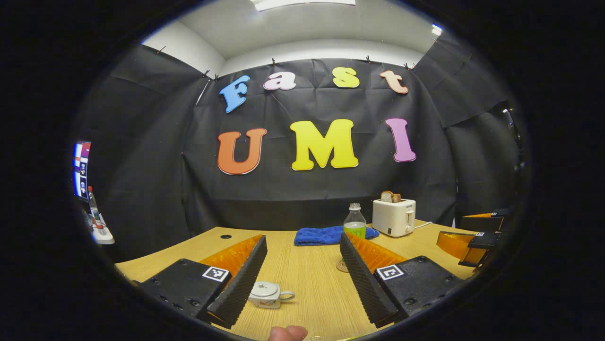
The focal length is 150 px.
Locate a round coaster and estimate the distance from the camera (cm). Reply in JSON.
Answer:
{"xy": [341, 266], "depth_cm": 32.4}

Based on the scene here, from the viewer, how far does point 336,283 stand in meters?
0.249

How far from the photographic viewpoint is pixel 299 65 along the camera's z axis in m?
0.838

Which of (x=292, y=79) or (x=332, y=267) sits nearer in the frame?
(x=332, y=267)

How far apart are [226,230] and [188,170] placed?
480 mm

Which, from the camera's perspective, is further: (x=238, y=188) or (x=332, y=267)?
(x=238, y=188)

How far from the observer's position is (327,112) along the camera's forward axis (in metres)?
0.761

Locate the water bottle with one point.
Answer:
[355,225]

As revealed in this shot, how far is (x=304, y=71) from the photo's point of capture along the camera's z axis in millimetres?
830

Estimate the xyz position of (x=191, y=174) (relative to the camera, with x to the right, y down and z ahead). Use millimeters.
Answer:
(-672, 7, 747)

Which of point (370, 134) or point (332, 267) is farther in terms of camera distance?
point (370, 134)

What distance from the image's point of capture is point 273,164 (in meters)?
0.743

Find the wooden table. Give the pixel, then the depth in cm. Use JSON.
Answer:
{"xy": [312, 284], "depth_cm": 25.8}

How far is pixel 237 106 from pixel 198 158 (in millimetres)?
451

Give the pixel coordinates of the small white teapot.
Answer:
[265,294]

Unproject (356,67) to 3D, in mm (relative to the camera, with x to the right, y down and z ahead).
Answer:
(405, -886, 795)

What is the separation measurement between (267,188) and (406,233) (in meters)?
0.655

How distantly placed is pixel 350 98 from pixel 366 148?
363mm

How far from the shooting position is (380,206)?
538mm

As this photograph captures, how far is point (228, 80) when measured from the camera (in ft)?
2.882

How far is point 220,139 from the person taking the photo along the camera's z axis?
2.613 ft
